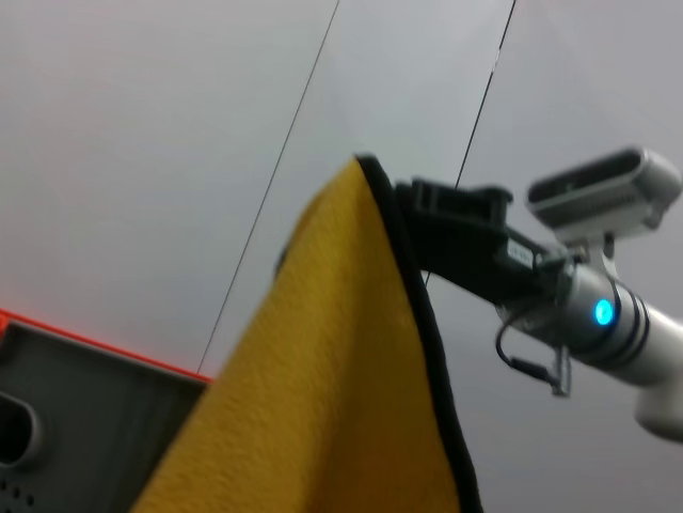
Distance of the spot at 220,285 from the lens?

64.4 centimeters

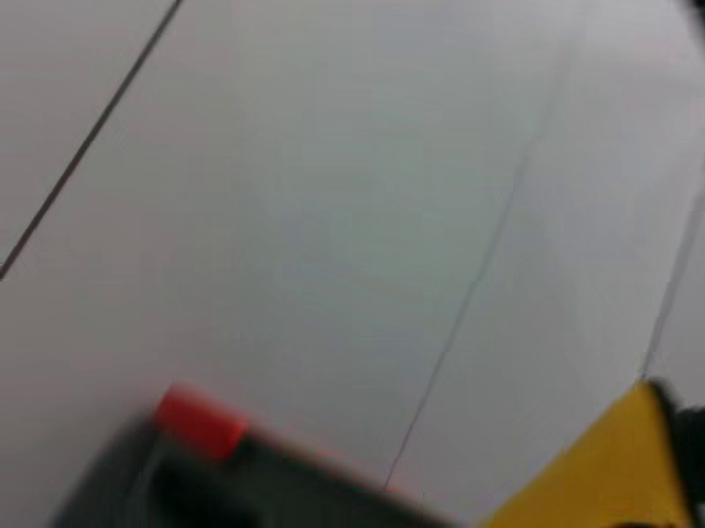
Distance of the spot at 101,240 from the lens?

44.1 centimeters

